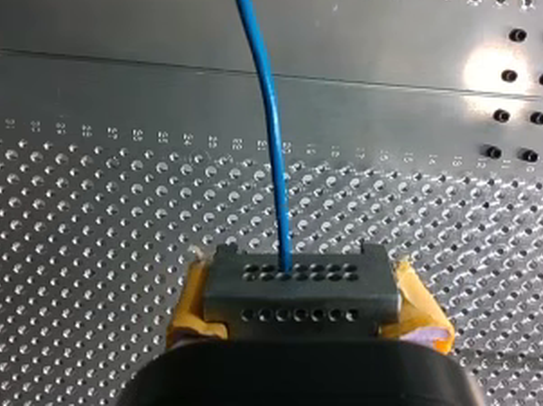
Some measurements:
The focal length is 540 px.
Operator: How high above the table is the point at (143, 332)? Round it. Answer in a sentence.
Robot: Its height is 0 in.
